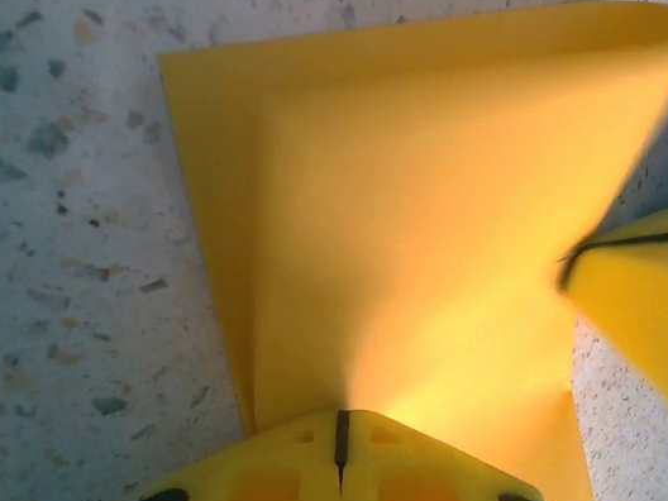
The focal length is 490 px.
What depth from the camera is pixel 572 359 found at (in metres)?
0.145

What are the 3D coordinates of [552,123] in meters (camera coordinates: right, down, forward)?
(0.039, -0.023, 0.087)

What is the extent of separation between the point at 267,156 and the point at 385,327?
4.1cm

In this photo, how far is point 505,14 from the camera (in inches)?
3.29

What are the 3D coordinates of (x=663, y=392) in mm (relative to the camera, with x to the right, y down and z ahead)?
(71, 31, 105)

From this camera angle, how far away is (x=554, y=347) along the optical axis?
0.438ft

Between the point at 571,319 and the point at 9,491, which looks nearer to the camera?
the point at 9,491

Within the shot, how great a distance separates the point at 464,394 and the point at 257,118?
0.084 metres

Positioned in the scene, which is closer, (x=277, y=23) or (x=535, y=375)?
(x=277, y=23)

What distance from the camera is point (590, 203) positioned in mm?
114

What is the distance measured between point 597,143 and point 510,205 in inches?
0.93

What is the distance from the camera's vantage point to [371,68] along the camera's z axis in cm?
6.8

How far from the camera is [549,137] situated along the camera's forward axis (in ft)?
0.293

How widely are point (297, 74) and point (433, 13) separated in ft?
0.089

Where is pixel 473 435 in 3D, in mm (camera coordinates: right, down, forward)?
(36, 47, 124)

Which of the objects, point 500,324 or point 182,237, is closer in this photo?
point 182,237

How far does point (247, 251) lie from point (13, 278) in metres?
0.028

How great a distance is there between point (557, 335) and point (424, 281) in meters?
0.062

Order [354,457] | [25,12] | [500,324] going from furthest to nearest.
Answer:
[500,324]
[354,457]
[25,12]

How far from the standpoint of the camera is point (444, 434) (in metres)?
0.116

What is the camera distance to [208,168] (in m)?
0.062

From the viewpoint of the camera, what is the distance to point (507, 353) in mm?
121

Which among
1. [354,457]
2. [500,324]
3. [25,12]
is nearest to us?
[25,12]
